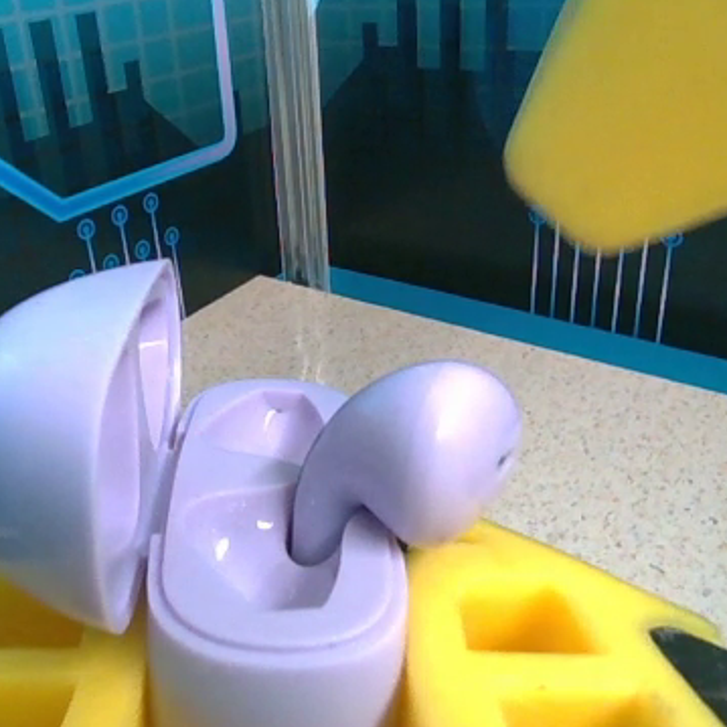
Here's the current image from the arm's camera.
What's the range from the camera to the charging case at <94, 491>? about 5.2 cm
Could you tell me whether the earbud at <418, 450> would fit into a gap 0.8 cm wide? no
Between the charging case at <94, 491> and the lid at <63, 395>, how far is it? about 0.7 cm
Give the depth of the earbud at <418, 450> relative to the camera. about 6.0 cm
